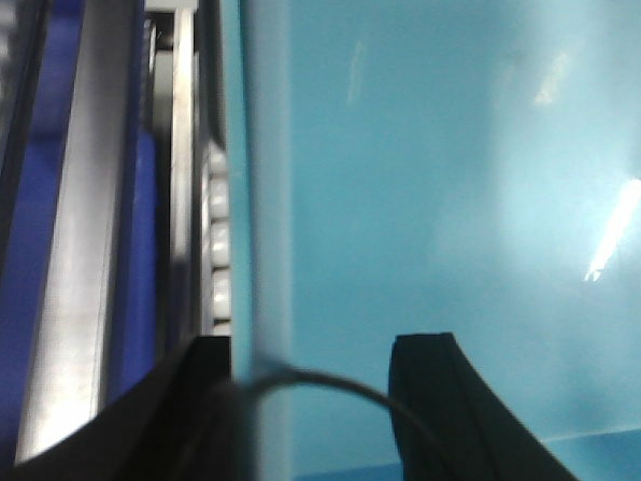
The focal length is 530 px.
(1) Give me the range from the camera to pixel 570,165. Report lengths in inches. Answer in a sentence.
Solution: Measured from the camera, pixel 570,165 is 8.3 inches away.
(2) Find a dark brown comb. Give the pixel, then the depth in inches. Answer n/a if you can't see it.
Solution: n/a
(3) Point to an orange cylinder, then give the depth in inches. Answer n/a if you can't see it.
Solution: n/a
